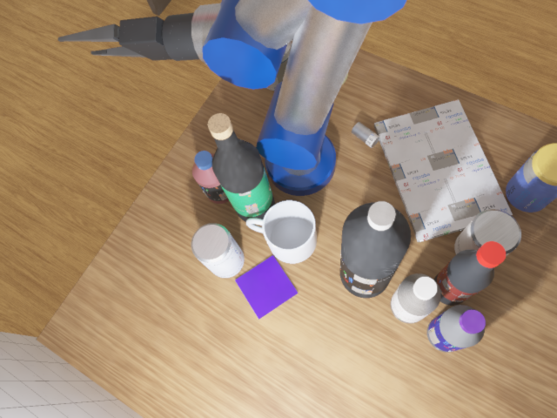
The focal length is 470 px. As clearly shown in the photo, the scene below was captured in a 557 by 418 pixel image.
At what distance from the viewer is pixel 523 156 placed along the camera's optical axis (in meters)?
0.866

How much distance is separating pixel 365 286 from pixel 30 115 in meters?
1.935

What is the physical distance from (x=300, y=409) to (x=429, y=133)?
0.546 meters

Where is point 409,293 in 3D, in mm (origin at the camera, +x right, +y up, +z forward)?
(188, -121, 673)

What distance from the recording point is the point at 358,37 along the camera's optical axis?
0.500 metres

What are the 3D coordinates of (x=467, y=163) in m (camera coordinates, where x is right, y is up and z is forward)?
(0.347, 0.084, 0.860)

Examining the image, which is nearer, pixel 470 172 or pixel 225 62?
pixel 225 62

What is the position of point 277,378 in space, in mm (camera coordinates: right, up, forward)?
(-2, -282, 779)

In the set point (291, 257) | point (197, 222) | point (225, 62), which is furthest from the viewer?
point (197, 222)

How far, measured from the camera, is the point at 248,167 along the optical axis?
27.23 inches

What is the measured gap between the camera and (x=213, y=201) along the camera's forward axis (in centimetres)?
89.5

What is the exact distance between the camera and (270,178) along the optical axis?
0.889 m

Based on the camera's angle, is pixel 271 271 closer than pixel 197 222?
Yes

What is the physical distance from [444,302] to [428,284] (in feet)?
0.529

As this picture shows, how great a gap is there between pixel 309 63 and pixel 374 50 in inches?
63.07

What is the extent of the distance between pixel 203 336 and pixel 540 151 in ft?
2.059

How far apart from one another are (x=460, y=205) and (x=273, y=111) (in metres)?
0.375

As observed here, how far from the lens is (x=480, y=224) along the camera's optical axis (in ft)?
2.362

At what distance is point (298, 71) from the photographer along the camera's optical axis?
57.4 centimetres

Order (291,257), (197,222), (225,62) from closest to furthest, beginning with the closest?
(225,62) < (291,257) < (197,222)

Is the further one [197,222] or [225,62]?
[197,222]

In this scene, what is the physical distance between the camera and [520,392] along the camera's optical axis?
28.84 inches

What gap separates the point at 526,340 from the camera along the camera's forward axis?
0.757m
